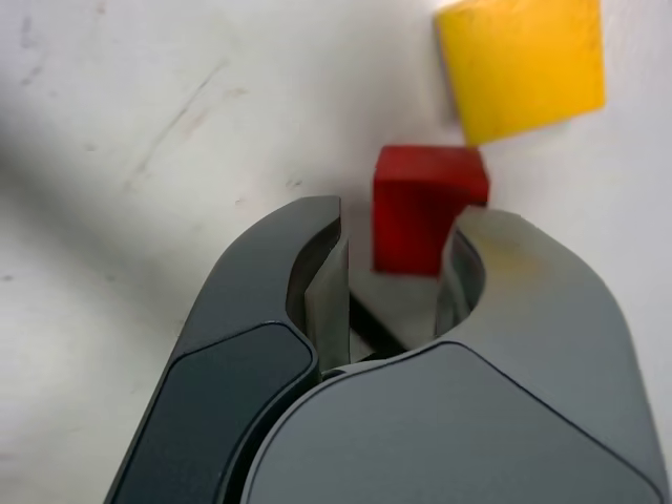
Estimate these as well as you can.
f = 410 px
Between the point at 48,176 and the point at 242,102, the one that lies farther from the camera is the point at 48,176.
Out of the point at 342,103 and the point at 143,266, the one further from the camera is the point at 143,266.
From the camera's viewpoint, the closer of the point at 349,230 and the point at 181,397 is the point at 181,397.
